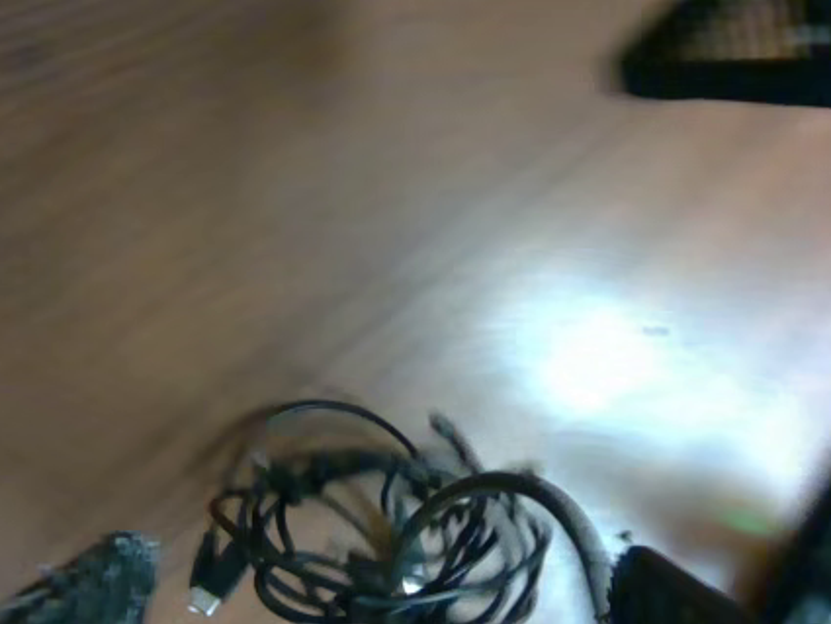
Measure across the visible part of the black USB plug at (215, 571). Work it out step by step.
Physical size ~ 3.0 cm
Endpoints: (196, 610), (229, 544)
Size in the image = sqrt((229 - 196)**2 + (610 - 544)**2) = 74 px
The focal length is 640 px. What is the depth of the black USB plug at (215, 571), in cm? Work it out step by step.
Distance = focal length * physical size / size in the image = 640 * 3.0 / 74 = 25.9 cm
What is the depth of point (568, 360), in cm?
35.7
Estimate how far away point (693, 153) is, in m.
0.400
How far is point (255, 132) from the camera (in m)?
0.276
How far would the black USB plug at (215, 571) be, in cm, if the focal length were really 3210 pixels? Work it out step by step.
Distance = focal length * physical size / size in the image = 3210 * 3.0 / 74 = 130.1 cm
